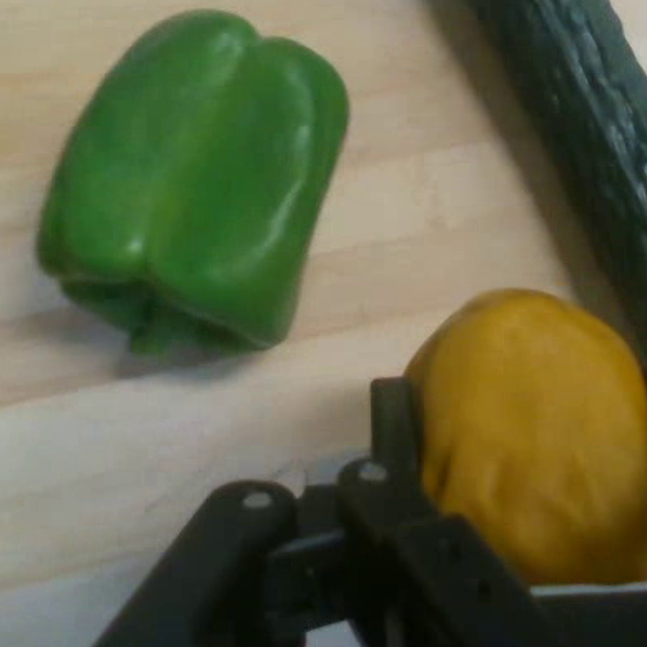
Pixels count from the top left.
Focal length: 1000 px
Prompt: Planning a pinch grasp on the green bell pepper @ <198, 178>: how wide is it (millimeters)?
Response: 62 mm wide.

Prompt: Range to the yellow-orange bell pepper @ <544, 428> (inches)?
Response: That's 6.5 in.

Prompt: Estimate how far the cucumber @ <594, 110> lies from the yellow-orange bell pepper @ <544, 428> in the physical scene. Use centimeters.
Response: The distance is about 13.6 cm.

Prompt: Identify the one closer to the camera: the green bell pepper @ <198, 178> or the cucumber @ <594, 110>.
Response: That's the green bell pepper.

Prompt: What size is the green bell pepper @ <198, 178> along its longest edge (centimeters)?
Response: I'd put the green bell pepper @ <198, 178> at 8.9 cm.

